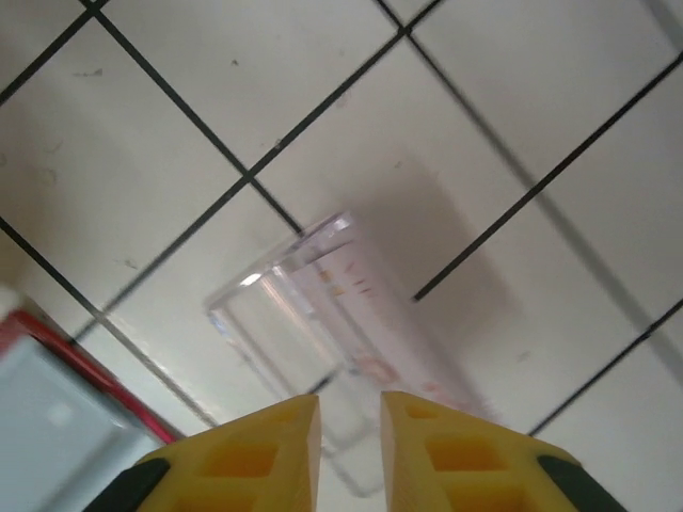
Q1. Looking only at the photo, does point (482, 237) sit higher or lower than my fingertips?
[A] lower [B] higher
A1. [B] higher

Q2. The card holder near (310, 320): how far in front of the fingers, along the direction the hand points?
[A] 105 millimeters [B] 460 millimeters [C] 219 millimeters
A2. [A] 105 millimeters

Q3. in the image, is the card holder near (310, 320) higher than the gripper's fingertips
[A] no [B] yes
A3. [B] yes

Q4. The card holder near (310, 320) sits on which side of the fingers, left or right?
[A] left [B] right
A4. [A] left

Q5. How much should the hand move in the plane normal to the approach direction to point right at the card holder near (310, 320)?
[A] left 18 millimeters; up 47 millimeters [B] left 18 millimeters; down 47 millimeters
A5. [B] left 18 millimeters; down 47 millimeters

